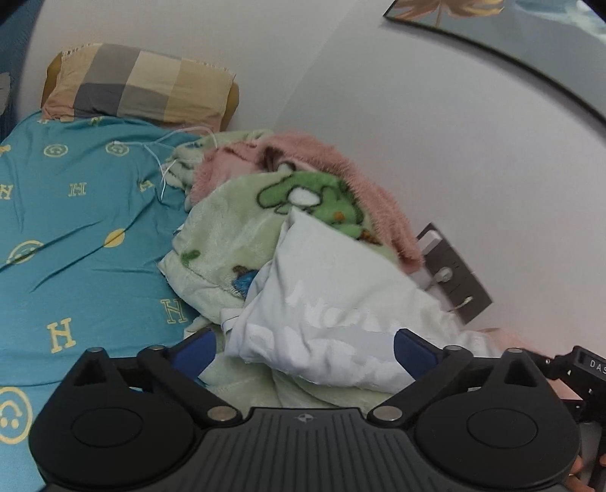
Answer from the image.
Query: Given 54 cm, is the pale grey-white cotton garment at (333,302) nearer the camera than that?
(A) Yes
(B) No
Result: (A)
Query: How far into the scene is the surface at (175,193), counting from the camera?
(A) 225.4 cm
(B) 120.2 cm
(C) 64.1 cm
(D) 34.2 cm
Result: (C)
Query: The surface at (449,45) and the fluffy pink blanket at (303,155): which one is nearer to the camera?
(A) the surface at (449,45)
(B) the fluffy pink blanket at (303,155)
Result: (B)
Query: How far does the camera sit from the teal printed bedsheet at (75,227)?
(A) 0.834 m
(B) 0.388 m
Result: (B)
